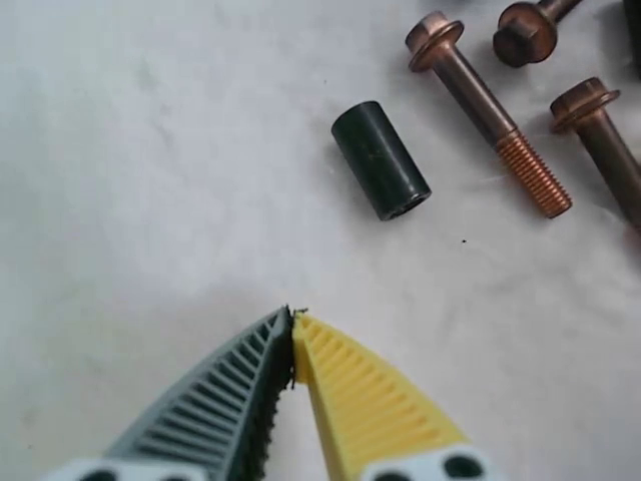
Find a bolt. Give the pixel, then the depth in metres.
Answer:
(490, 112), 0.140 metres

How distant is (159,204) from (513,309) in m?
0.12

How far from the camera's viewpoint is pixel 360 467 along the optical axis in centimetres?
8.0

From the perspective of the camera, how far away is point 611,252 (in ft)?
0.45

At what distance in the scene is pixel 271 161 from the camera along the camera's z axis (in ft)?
0.50

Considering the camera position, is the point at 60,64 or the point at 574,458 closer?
the point at 574,458

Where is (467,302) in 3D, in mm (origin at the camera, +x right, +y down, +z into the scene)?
(45, 18, 139)

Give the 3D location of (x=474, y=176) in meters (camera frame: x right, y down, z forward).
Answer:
(0.049, -0.021, 0.145)

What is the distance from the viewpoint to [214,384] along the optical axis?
103 millimetres

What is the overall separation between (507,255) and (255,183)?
0.276 feet

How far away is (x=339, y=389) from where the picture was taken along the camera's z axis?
0.329 ft

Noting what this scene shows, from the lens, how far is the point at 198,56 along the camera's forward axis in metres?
0.16

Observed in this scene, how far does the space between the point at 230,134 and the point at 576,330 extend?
4.97 inches

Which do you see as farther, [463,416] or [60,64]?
[60,64]

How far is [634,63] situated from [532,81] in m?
0.03

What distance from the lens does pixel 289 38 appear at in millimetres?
160

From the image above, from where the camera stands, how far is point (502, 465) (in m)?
0.13
